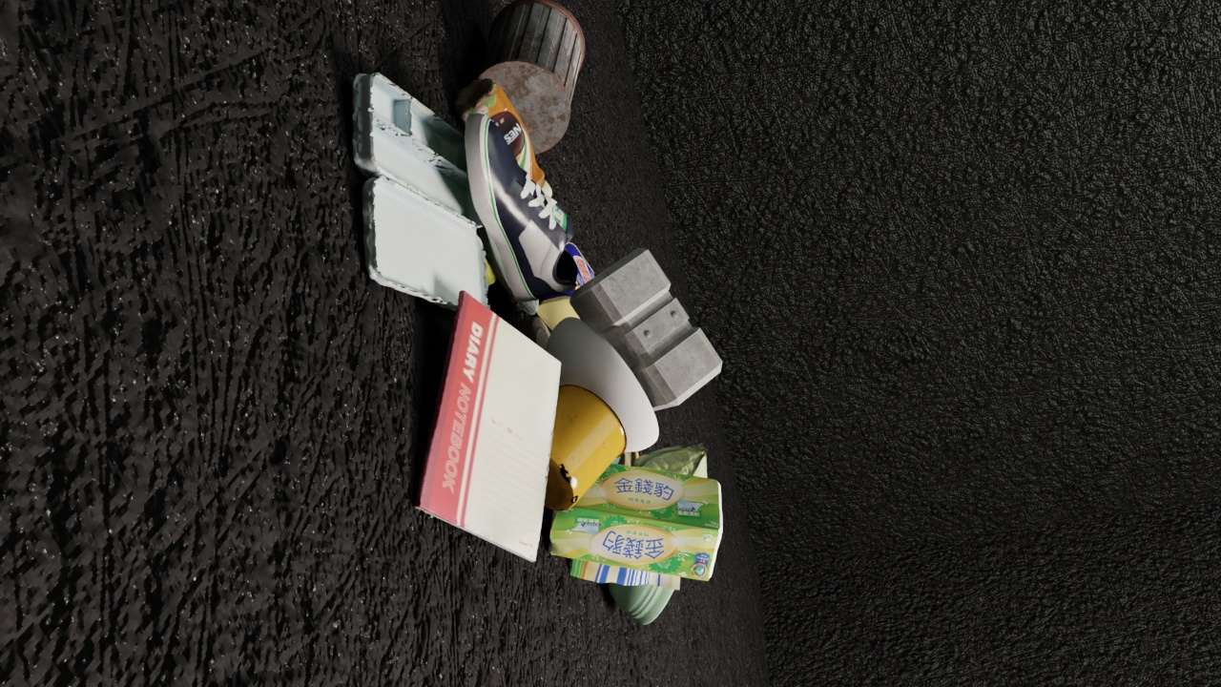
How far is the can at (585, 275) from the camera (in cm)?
115.1
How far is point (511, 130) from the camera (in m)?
1.012
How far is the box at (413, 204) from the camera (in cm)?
80.3
